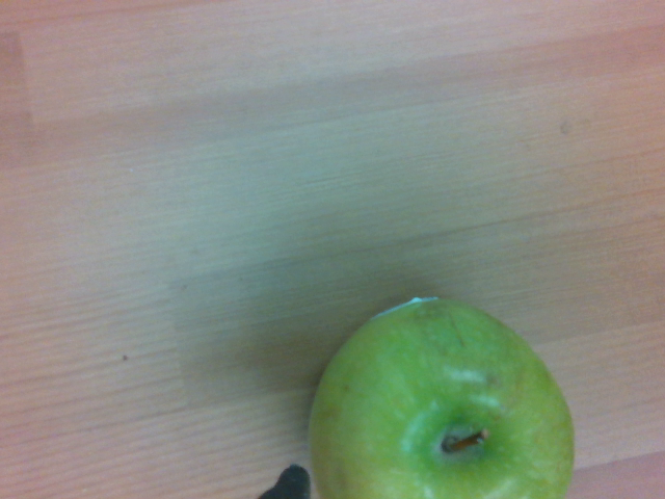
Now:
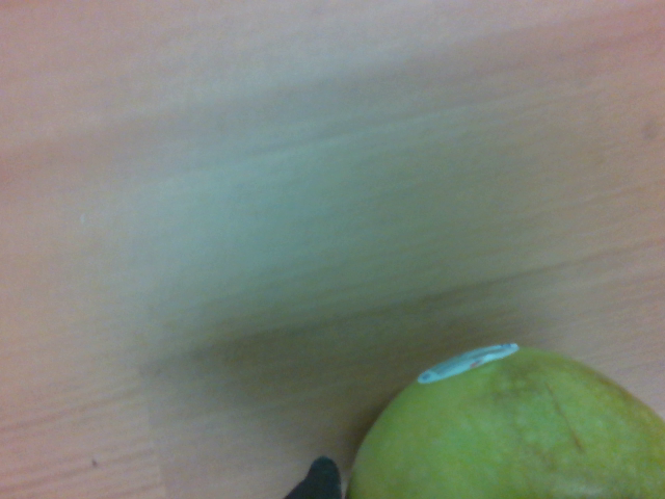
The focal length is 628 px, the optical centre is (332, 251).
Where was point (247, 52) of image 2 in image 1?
[265, 57]
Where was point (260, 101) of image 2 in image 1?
[273, 94]
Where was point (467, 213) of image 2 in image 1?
[427, 185]
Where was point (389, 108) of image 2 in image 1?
[371, 104]
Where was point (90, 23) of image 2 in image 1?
[147, 30]
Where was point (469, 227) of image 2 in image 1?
[429, 195]
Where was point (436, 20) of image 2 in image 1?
[408, 40]
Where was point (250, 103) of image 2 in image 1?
[266, 95]
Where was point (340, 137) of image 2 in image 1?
[333, 124]
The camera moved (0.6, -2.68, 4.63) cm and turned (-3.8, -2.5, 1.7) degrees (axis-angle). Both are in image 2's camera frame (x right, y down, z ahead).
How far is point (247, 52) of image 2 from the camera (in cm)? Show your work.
In image 1: (265, 57)
Lens distortion: small
Corrected for the turn = (265, 57) rotated by (3.8, 2.5, -1.7) degrees = (285, 13)
Shift in y = 13 - 52 = -39 px
Pixels from centre = 13 - 251 = -238 px
Depth = (focal length * move down - pixels from centre * move ahead) / shift = (628 * (-2.68) - (-238) * 4.63) / (-39) = (-1683.04 - (-1101.94)) / (-39) = -581.1 / (-39) = 14.9 cm
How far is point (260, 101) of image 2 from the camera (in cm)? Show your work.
In image 1: (273, 94)
Lens distortion: small
Corrected for the turn = (273, 94) rotated by (3.8, 2.5, -1.7) degrees = (294, 51)
Shift in y = 51 - 101 = -50 px
Pixels from centre = 51 - 251 = -200 px
Depth = (focal length * move down - pixels from centre * move ahead) / shift = (628 * (-2.68) - (-200) * 4.63) / (-50) = (-1683.04 - (-926)) / (-50) = -757.04 / (-50) = 15.1 cm
